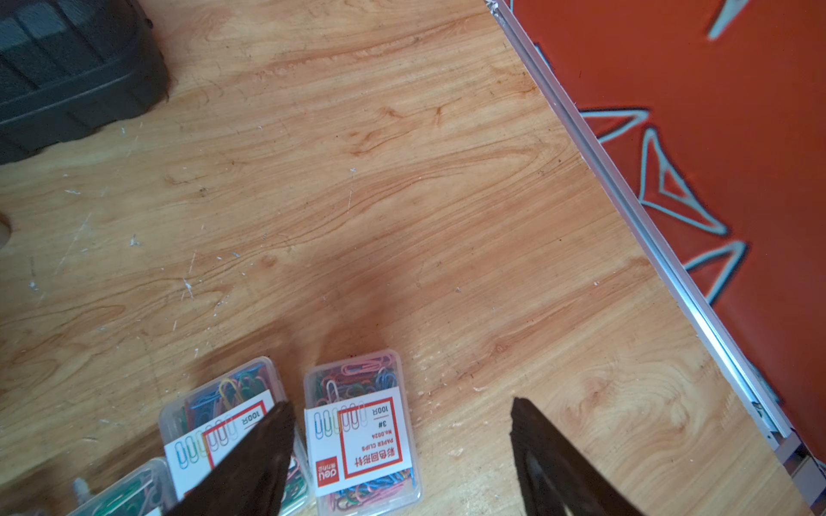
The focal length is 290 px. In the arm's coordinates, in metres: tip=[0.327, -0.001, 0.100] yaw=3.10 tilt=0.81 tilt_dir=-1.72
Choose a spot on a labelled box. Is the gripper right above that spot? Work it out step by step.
Labelled box: pixel (362, 429)
Where the gripper would land: (392, 396)
Error right in the image ≈ -0.015 m
Error up in the image ≈ -0.014 m
Image right, in the arm's axes = (cos(yaw), sin(yaw)) = (cos(3.10), sin(3.10)) = (-0.999, 0.042)
Image up, in the arm's axes = (-sin(yaw), cos(yaw)) = (-0.042, -0.999)
Move = error right · image right + error up · image up = -0.015 · (-0.999, 0.042) + (-0.014) · (-0.042, -0.999) = (0.016, 0.013) m
Goal = tip + move = (0.327, -0.001) + (0.016, 0.013) = (0.343, 0.012) m
Length of the move = √(0.016² + 0.013²) = 0.021 m
Lined up (within 0.02 m)? 0.021 ≥ 0.02, so no
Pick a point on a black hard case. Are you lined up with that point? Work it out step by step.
Black hard case: pixel (67, 67)
Where the gripper would land: (392, 396)
Error right in the image ≈ -0.178 m
Error up in the image ≈ 0.151 m
Image right, in the arm's axes = (cos(yaw), sin(yaw)) = (cos(3.10), sin(3.10)) = (-0.999, 0.042)
Image up, in the arm's axes = (-sin(yaw), cos(yaw)) = (-0.042, -0.999)
Move = error right · image right + error up · image up = -0.178 · (-0.999, 0.042) + 0.151 · (-0.042, -0.999) = (0.171, -0.158) m
Goal = tip + move = (0.327, -0.001) + (0.171, -0.158) = (0.498, -0.159) m
Length of the move = √(0.171² + (-0.158)²) = 0.233 m
Lined up (within 0.02 m)? 0.233 ≥ 0.02, so no
